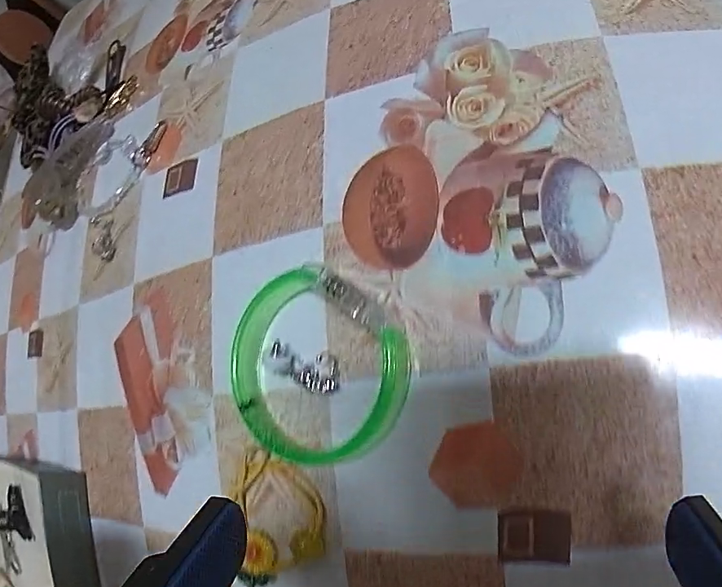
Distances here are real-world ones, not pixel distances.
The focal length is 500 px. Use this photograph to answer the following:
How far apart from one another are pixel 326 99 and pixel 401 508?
0.602 ft

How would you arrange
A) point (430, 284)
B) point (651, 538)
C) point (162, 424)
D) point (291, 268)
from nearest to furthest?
point (651, 538)
point (430, 284)
point (291, 268)
point (162, 424)

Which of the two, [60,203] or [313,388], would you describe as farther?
[60,203]

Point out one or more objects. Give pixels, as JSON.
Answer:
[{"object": "green bangle", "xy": [387, 408]}, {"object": "yellow hair tie", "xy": [281, 530]}]

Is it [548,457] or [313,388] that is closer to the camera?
[548,457]

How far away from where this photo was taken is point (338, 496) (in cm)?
18.4

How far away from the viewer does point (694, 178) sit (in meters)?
0.147

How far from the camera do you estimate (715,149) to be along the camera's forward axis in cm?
14.5

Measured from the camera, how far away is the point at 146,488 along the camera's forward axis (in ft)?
0.774

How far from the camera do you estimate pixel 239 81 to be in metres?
0.263

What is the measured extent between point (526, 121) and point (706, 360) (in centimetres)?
11.1

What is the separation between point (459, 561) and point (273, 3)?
310 mm

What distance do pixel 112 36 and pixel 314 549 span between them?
0.442m

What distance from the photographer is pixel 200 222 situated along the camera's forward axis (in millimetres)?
249

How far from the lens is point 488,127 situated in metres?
0.187

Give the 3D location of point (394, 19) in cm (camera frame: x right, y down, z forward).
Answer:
(1.0, -13.7, 22.3)

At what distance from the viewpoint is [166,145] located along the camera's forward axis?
0.919 ft

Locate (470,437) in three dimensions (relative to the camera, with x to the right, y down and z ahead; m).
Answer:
(0.037, 0.050, 0.166)
